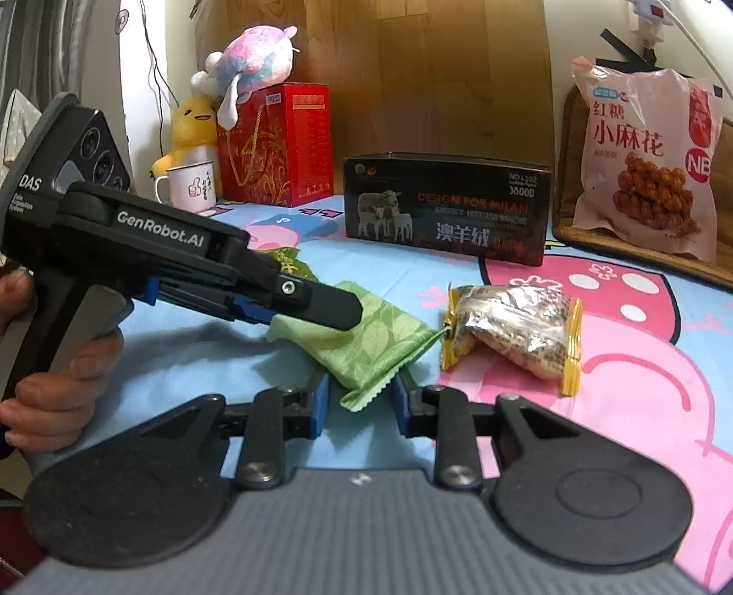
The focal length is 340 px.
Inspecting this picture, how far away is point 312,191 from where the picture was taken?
1.784 feet

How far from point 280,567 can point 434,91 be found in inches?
21.93

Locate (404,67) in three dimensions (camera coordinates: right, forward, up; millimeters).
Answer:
(70, 448, 363)

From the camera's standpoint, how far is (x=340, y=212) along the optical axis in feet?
1.53

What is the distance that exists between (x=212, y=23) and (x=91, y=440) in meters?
0.85

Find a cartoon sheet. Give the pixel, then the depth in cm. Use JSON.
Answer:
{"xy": [642, 412], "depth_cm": 12.4}

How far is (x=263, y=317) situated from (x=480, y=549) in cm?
17.1

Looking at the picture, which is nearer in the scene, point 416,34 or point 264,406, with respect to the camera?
point 264,406

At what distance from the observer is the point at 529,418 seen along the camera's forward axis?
0.08 m

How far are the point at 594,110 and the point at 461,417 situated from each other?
443 mm

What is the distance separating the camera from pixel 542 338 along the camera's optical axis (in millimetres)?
158

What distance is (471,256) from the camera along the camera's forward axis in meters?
0.31

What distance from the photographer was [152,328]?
0.23 meters

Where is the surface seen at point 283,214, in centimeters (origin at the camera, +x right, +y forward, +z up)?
(-10.8, 46.6, 11.6)

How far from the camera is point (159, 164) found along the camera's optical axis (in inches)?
21.42

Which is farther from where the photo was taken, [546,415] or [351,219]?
[351,219]

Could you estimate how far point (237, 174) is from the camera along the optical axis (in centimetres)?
56.5

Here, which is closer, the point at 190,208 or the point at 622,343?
the point at 622,343
